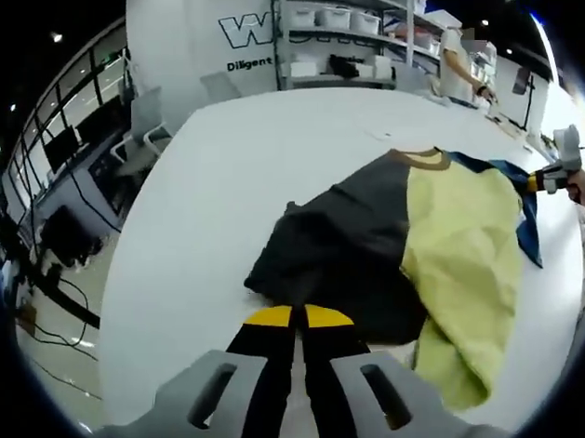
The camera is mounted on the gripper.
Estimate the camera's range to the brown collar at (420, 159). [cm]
About 26.2cm from the camera.
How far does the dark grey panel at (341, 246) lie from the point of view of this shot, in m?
About 0.148m from the camera.
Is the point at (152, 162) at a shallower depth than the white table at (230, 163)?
No
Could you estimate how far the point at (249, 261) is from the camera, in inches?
Depth: 6.7in.
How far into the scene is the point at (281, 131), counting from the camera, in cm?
37.2cm from the camera.
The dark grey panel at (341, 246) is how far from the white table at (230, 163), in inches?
Straight line: 9.2in.
